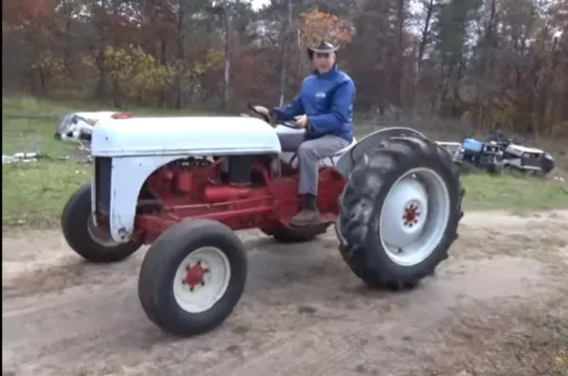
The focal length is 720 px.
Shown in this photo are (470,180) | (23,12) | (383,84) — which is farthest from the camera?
(383,84)

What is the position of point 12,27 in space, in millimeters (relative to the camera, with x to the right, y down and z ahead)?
(-510, -301, 1346)

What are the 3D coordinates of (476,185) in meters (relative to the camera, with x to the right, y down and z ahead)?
(3.20, -0.05, 11.89)

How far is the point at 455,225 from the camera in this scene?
568 centimetres

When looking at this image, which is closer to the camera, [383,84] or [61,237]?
[61,237]

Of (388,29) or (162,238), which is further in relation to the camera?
(388,29)

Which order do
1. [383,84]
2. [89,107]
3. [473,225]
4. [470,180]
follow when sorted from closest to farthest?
1. [473,225]
2. [470,180]
3. [89,107]
4. [383,84]

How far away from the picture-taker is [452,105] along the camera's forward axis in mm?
30797

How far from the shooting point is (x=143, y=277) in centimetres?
399

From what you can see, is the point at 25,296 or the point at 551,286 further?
the point at 551,286

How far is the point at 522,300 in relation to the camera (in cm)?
523

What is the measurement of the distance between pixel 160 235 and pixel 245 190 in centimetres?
100

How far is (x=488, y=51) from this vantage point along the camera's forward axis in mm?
29859

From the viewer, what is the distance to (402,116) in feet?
95.7

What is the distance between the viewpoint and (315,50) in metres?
5.27

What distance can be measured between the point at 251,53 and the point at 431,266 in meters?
23.4

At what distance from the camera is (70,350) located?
386cm

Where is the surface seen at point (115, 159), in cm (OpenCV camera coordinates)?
(-101, -17, 430)

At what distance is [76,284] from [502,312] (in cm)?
296

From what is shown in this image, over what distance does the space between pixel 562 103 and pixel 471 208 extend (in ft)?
72.7

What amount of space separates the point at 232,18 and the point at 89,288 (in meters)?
24.4

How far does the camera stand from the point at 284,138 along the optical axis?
17.3ft

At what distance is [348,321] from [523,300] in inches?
58.9
